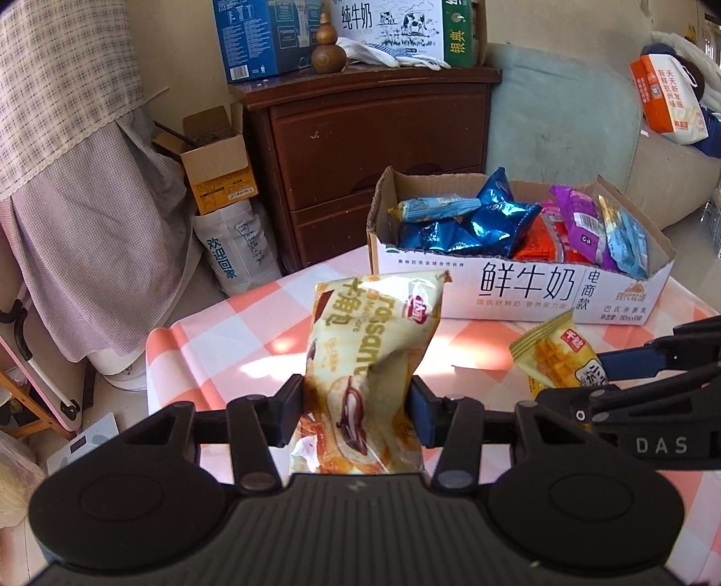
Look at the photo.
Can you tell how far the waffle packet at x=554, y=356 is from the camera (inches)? That's 6.5 inches.
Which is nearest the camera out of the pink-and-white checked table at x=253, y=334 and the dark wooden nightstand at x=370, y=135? The pink-and-white checked table, I think.
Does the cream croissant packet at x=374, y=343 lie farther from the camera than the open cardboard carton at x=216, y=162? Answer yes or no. no
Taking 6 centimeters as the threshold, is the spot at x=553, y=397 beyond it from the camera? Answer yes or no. yes
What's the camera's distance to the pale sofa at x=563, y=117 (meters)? The pale sofa at x=563, y=117 sits about 0.431 meters away.
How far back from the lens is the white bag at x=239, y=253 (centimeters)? It's about 69.3 centimeters away.
